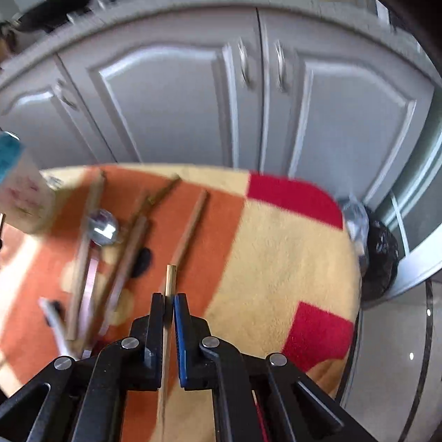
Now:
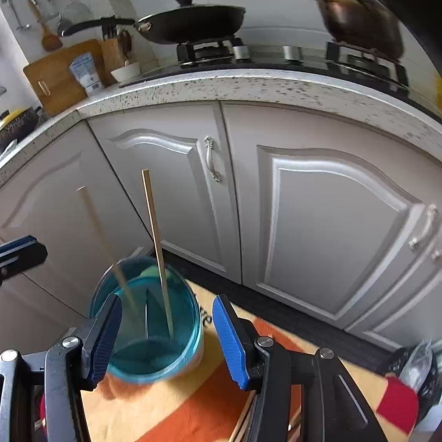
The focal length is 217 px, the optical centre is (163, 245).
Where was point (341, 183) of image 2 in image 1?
[150, 64]
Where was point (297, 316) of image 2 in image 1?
hidden
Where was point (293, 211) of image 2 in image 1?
[132, 105]
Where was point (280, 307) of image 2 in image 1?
hidden
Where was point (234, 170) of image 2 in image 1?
[81, 95]
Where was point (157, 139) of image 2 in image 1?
[30, 97]
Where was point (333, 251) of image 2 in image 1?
[181, 124]
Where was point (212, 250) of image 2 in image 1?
hidden
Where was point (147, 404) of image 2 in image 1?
[21, 260]
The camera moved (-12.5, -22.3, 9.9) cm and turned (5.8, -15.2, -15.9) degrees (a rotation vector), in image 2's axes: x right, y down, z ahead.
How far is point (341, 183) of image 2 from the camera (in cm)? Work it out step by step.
In image 1: (150, 64)
Lens distortion: too large to triangulate
Depth ≈ 25.3 cm
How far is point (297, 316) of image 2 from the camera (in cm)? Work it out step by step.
In image 1: hidden, so can't triangulate
Depth ≈ 63.9 cm
